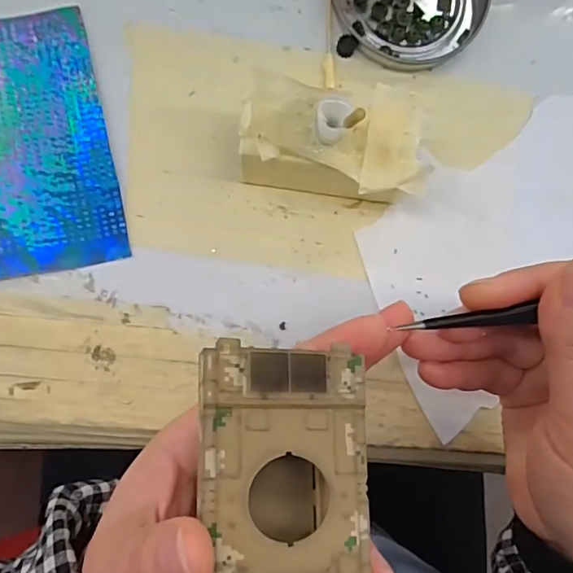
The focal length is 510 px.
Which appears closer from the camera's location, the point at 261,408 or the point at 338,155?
the point at 261,408

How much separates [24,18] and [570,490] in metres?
0.317

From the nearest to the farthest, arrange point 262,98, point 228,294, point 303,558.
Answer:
point 303,558
point 262,98
point 228,294

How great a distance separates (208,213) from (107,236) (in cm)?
5.0

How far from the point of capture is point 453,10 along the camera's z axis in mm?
286

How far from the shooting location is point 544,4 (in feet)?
0.957

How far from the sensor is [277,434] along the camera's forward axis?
0.145 metres

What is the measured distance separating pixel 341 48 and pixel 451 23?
60mm

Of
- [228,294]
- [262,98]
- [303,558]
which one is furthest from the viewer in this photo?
[228,294]

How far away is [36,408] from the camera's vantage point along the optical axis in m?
0.236

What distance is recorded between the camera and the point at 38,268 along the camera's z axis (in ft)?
0.826

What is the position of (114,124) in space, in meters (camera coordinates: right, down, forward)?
(-0.082, -0.074, 0.264)

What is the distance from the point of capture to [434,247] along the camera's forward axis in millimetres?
260

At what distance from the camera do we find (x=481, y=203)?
26.6cm

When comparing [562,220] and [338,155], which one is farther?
[562,220]

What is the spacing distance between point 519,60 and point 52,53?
9.26 inches

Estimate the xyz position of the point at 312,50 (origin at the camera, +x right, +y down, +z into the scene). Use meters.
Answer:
(0.014, -0.114, 0.278)

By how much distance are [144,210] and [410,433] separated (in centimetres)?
17.0

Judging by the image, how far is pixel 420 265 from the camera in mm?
258

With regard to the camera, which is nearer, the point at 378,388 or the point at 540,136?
the point at 378,388

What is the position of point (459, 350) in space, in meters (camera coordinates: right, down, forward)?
(0.065, 0.025, 0.187)

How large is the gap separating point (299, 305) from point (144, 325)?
7.6 cm

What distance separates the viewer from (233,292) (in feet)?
0.833
